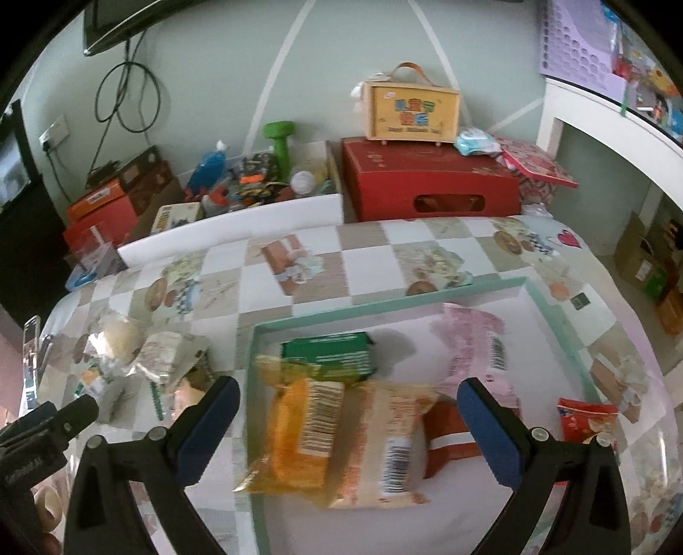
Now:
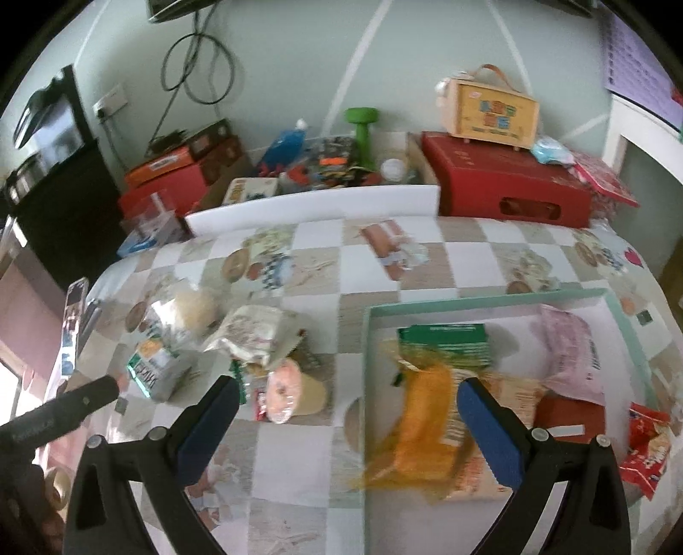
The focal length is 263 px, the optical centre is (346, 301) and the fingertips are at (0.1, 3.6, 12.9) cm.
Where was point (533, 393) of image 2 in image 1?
[413, 401]
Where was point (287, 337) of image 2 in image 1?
[186, 359]
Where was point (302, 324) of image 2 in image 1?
[200, 346]
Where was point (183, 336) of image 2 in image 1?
[113, 363]
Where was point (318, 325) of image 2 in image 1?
[220, 345]
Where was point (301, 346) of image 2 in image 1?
[202, 366]
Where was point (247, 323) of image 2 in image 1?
[156, 348]
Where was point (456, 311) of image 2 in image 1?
[342, 321]
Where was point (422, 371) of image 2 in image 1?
[284, 386]
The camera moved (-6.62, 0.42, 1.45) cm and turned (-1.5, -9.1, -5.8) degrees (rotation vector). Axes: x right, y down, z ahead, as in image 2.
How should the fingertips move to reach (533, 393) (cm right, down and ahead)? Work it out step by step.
In image 1: (413, 401)
Lens distortion: too large to triangulate
Depth: about 13.9 cm
Right of the camera: about 12.9 cm
Down from the camera: about 6.3 cm
Offset = (right, down, depth) - fingertips = (12.9, 6.3, 13.9) - (0.1, 3.6, 12.9) = (12.8, 2.7, 1.0) cm
Is that point where the fingertips would close? no
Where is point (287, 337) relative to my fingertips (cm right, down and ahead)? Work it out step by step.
In image 1: (186, 359)
Lens distortion: too large to triangulate
Depth: about 20.3 cm
Right of the camera = (x - centre x) * depth / focal length = (287 - 346) * 20.3 / 263 = -4.6 cm
Down from the camera = (y - centre y) * depth / focal length = (337 - 301) * 20.3 / 263 = 2.8 cm
Offset = (right, down, depth) - fingertips = (-4.6, 2.8, 20.3) - (0.1, 3.6, 12.9) = (-4.7, -0.8, 7.4) cm
Is that point where the fingertips would close? no
